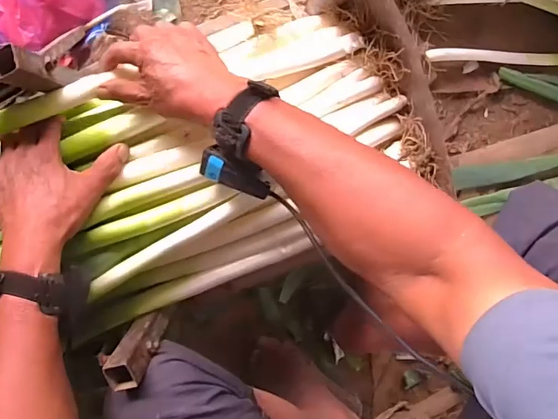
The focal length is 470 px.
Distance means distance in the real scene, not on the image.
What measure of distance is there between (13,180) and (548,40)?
0.82 m

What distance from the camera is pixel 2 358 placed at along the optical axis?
321mm

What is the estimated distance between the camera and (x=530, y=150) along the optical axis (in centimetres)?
71.2

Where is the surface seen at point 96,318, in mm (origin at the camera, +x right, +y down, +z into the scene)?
(-184, 117, 453)

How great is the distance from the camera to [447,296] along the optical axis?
285mm

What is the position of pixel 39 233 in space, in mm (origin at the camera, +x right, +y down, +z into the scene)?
(-207, 28, 376)

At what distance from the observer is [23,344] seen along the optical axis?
329mm

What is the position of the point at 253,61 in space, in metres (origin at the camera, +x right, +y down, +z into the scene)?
(-0.029, -0.168, 0.520)

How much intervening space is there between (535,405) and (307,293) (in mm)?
578

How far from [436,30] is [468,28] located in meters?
0.06

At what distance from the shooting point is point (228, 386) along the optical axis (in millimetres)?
439

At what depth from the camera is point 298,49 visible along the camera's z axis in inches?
19.58

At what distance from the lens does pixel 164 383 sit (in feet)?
1.29

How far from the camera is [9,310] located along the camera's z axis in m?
0.34

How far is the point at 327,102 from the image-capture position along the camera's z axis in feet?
1.59
